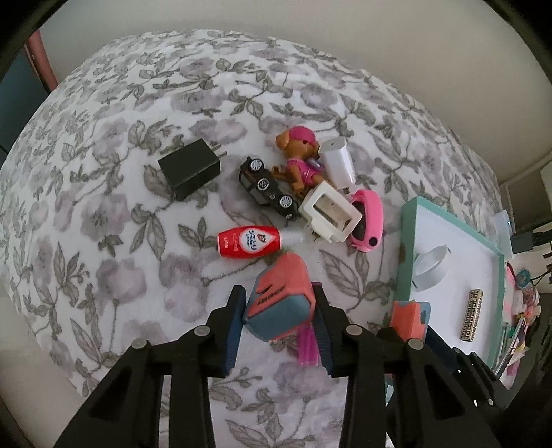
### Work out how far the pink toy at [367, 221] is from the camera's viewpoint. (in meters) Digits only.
0.167

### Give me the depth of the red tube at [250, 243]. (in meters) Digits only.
0.174

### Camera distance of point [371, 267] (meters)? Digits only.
0.205

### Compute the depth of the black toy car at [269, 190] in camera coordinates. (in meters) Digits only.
0.178

